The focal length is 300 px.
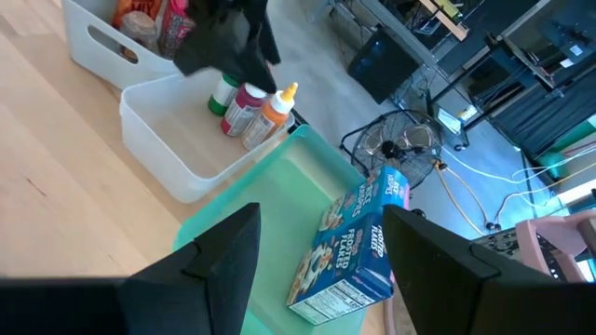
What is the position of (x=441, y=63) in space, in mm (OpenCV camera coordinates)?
(1618, -1134, 3357)

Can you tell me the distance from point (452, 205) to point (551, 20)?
1.67 meters

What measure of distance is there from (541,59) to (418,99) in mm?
1065

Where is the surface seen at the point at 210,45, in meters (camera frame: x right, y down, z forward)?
(-0.062, -0.087, 0.219)

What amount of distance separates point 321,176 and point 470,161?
3.26m

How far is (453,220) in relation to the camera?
2331 mm

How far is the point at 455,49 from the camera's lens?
321.2cm

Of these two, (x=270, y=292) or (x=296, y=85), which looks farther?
(x=296, y=85)

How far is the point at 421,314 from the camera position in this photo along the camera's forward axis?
0.08m

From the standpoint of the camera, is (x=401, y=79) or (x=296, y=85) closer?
(x=296, y=85)

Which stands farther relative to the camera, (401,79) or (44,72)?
(401,79)

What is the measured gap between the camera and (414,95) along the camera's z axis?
3241 mm

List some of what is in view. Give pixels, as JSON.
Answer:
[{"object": "clear bin", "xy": [164, 148]}]

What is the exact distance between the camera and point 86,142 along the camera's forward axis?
31.3 cm

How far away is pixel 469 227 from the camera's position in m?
2.40

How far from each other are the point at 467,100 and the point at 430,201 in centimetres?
202.1

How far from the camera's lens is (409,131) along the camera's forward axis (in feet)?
5.57

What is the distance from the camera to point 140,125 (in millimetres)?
287
